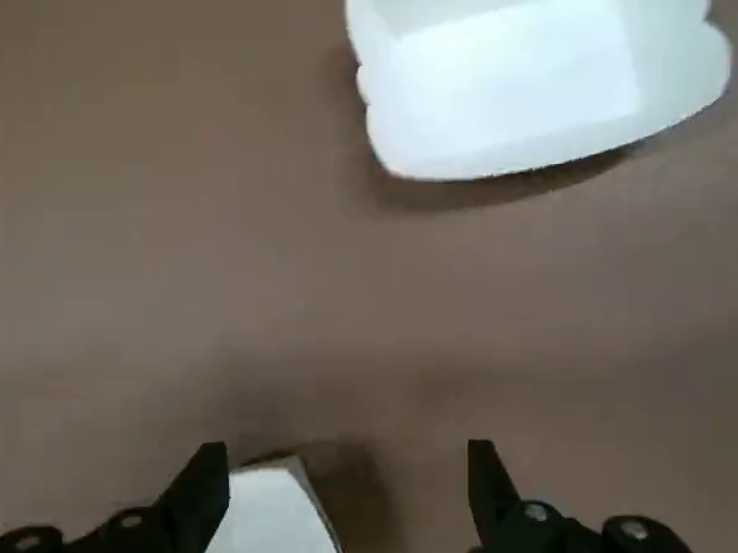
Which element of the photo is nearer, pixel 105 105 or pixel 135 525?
pixel 135 525

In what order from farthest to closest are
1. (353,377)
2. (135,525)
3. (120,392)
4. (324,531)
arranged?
1. (120,392)
2. (353,377)
3. (324,531)
4. (135,525)

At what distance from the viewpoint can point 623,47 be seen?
22.6cm

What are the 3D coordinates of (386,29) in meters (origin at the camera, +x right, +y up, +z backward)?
(0.008, 0.120, -0.230)

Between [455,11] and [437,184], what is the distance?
0.282 feet

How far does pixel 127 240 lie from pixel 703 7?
30.2cm

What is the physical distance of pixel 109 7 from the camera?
0.894 feet

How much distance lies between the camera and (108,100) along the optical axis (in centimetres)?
27.2

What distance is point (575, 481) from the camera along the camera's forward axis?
22.9 centimetres

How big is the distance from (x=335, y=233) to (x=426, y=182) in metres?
0.054

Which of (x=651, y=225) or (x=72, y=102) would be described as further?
(x=72, y=102)

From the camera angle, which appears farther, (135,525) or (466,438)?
(466,438)

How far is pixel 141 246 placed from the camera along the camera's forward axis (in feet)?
0.878

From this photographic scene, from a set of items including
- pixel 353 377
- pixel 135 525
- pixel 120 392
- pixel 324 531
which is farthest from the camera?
pixel 120 392

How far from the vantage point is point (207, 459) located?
12.9 centimetres

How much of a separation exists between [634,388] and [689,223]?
0.276 ft

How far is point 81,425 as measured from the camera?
10.69 inches

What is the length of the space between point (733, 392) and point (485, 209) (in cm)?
14.6

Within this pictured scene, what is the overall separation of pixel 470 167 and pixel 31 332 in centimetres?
26.5

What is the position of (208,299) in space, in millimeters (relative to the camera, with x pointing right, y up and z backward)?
(-88, -12, -261)

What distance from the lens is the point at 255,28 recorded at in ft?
0.852

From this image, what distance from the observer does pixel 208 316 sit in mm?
260

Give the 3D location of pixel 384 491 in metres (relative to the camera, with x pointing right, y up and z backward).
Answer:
(0.008, -0.112, -0.243)
